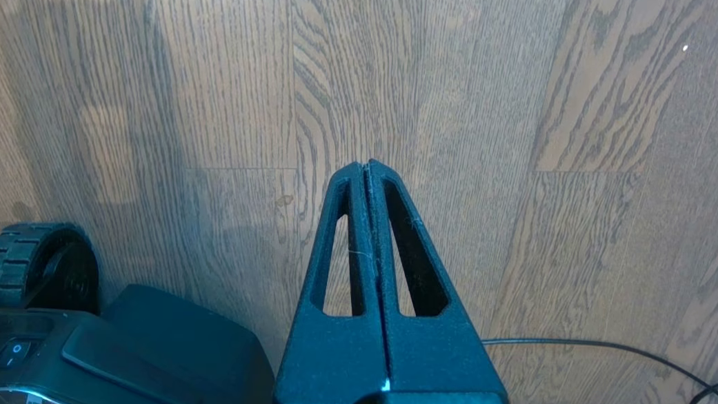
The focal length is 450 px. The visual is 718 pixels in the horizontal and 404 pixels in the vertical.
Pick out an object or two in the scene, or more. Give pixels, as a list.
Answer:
- black cable (644,351)

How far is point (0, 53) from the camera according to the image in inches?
16.07

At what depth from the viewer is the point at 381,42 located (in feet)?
1.372

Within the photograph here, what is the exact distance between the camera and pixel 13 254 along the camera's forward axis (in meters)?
0.406

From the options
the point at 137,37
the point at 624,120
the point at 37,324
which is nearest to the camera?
the point at 37,324

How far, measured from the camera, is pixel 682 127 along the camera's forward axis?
0.471 m

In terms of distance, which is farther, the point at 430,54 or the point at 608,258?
the point at 608,258

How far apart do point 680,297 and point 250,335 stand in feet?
1.766

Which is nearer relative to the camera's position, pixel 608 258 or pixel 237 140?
pixel 237 140

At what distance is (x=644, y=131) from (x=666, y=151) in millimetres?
38

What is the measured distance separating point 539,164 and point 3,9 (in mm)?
550

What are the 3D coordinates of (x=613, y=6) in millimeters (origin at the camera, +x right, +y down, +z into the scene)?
(228, -177, 412)

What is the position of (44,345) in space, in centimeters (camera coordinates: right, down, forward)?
(-23.7, 10.8, 31.7)

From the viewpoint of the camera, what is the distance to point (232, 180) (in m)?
0.483

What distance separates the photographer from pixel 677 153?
0.485m

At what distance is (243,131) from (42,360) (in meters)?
0.265

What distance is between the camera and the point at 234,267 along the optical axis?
21.17 inches

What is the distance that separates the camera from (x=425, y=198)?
497 millimetres
